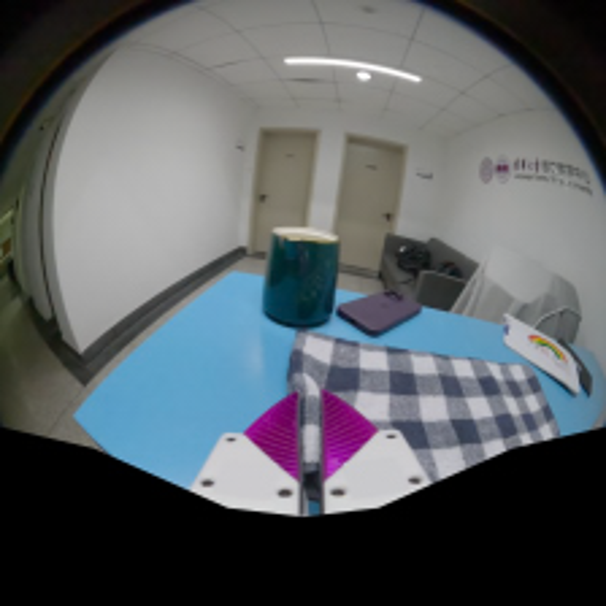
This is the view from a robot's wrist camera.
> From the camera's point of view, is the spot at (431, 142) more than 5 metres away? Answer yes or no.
No
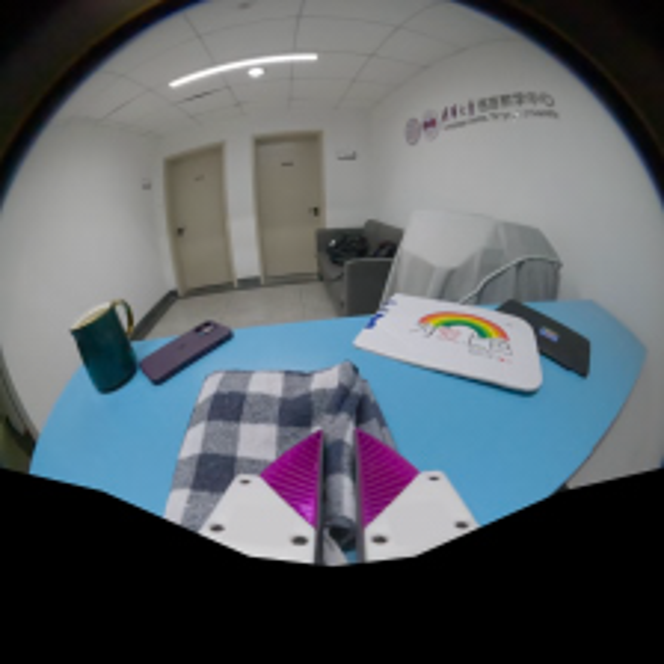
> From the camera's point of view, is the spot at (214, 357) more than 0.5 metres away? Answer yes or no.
No
